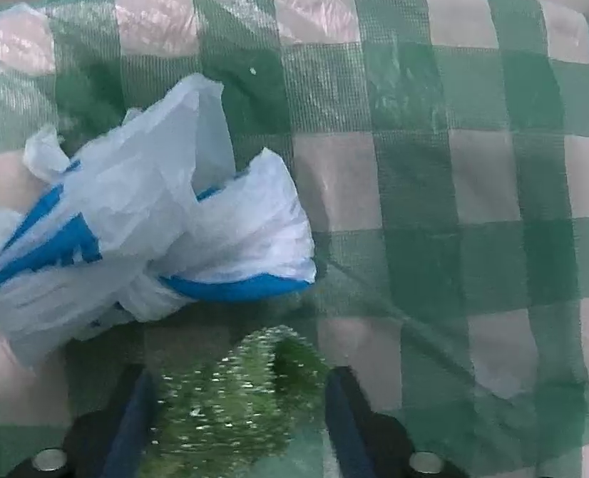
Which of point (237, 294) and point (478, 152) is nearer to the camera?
point (237, 294)

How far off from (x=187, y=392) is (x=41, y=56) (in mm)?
137

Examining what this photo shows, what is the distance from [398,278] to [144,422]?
9.7 cm

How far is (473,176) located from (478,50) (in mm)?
52

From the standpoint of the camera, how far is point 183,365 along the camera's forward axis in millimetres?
142

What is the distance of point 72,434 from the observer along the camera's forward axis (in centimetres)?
7.6

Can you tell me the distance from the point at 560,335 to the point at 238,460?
135mm

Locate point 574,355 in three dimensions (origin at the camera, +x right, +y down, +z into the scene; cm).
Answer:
(12.0, 4.6, 15.4)

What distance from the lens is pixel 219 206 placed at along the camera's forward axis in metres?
0.12

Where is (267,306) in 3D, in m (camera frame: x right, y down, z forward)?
(-0.009, 0.023, 0.148)

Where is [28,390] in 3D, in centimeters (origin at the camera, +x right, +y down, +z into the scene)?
(-9.4, 5.4, 13.0)

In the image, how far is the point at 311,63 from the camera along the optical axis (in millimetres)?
152

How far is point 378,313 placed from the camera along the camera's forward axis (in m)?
0.15

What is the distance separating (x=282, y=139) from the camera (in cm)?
15.3

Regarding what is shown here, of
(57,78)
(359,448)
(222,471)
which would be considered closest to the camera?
(359,448)

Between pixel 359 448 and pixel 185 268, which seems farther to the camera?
pixel 185 268

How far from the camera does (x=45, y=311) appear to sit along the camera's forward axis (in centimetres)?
10.4

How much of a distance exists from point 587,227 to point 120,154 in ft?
0.60

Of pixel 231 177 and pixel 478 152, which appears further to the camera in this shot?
pixel 478 152

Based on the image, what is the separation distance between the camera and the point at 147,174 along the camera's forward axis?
9.9 centimetres

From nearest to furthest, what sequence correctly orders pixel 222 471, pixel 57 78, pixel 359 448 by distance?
1. pixel 359 448
2. pixel 222 471
3. pixel 57 78

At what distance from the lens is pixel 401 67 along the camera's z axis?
0.15m
